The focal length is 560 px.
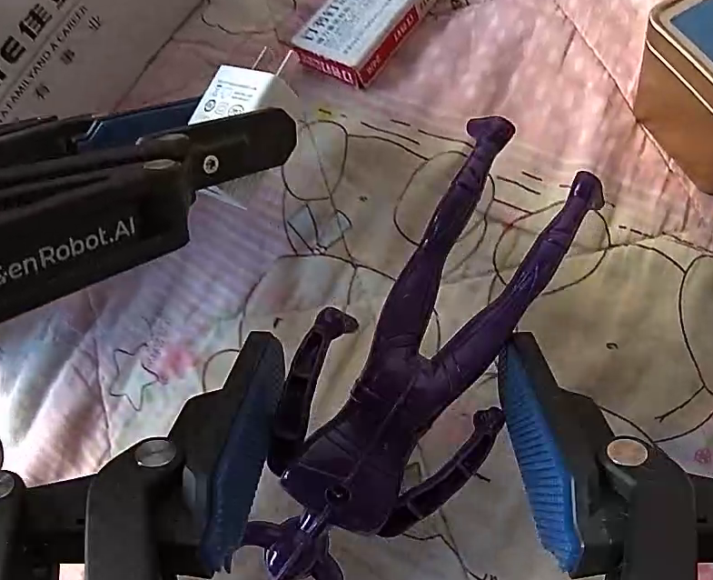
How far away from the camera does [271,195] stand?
224mm

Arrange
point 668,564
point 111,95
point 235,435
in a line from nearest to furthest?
point 668,564
point 235,435
point 111,95

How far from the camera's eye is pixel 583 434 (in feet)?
0.277

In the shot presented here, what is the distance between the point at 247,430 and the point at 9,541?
4.5cm

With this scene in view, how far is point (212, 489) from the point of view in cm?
7.5

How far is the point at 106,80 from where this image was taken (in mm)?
262

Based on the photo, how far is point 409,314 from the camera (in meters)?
0.118

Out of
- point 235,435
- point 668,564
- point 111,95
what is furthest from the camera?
point 111,95

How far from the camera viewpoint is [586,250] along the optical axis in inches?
6.98

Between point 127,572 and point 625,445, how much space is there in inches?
2.86

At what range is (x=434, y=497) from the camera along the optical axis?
0.376 feet

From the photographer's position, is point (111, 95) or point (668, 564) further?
point (111, 95)

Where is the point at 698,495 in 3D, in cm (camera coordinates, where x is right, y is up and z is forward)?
(5.0, -3.4, 6.9)

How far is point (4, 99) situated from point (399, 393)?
0.771 feet

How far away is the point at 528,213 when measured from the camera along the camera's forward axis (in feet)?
0.609

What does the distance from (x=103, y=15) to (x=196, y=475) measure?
0.842 feet

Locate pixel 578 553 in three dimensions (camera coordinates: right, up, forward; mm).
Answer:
(30, -38, 67)

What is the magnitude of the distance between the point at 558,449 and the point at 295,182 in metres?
0.166

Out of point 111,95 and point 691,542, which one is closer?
point 691,542

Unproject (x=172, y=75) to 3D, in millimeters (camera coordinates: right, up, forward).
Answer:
(-101, 111, 269)

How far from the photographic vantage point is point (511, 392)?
11.1 cm

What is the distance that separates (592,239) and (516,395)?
9.4cm
